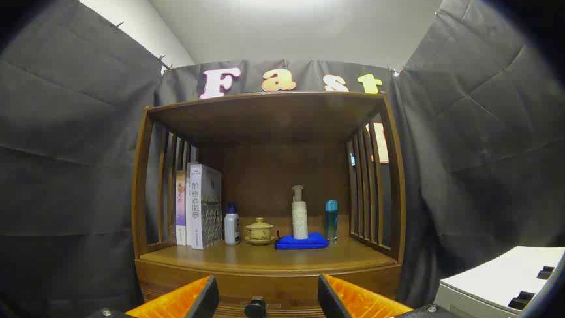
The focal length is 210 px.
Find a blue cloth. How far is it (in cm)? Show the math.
Pixel: (288, 243)
Edge pixels: (278, 242), (326, 240)
Span in the image = √((326 - 278)² + (242 - 240)²) = 48 px
Physical span ≈ 12.5 cm
Depth = focal length · physical span / span in the image = 210 · 12.5 / 48 = 54.7 cm
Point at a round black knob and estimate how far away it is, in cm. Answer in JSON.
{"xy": [256, 308], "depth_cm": 31.1}
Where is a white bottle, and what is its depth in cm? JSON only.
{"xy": [300, 207], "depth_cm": 62.0}
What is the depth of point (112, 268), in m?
0.745
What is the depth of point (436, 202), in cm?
88.9
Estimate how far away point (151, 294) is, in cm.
35.9
